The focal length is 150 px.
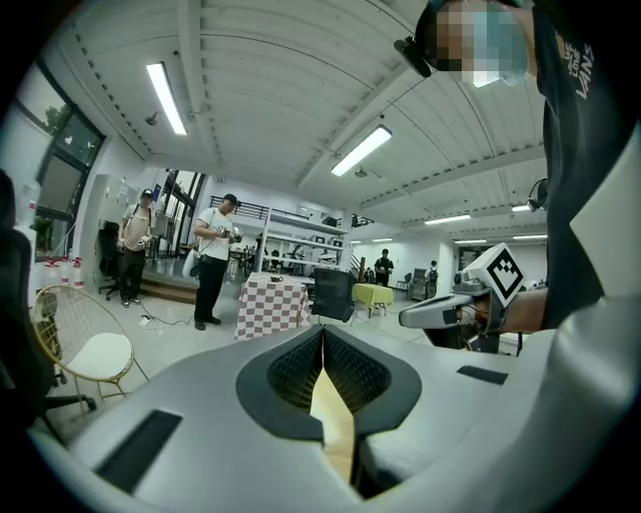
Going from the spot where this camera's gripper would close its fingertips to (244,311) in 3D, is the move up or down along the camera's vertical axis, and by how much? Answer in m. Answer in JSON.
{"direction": "down", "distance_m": 0.514}

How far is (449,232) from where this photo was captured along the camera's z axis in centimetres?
471.2

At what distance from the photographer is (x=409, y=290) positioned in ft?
17.198

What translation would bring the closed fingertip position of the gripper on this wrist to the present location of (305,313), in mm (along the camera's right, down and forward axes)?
(-171, 583, 1415)

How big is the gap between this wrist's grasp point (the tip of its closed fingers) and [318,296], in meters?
1.794

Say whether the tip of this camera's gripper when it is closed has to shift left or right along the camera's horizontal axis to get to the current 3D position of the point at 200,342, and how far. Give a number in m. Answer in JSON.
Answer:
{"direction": "left", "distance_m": 1.317}

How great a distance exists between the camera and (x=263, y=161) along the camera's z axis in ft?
9.227

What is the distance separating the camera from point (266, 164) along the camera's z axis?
9.591ft

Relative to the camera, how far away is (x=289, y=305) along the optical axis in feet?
4.978

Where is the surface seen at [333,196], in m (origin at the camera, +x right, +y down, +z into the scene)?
(0.318, -1.540, 4.008)

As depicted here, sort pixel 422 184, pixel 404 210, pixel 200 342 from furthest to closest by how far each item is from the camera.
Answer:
pixel 404 210 → pixel 422 184 → pixel 200 342

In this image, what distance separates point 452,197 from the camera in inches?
112.00

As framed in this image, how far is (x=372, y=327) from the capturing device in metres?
2.559

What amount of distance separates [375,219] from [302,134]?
11.206 feet

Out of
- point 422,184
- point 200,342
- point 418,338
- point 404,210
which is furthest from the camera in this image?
point 404,210

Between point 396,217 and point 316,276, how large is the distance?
434.0cm

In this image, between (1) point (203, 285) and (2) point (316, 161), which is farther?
(2) point (316, 161)

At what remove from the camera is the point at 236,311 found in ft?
7.568

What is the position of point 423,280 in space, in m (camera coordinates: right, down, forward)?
(3.738, 1.004, 4.914)

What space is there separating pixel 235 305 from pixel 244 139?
9.937ft

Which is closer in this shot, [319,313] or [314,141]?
[319,313]

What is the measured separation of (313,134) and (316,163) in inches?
20.27

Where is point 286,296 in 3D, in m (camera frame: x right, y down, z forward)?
(-0.355, 0.446, 1.503)

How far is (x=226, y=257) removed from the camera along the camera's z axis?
6.076ft

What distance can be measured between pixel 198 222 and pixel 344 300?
1.997 m

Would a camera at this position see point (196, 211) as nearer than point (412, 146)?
No

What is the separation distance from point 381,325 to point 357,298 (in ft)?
2.992
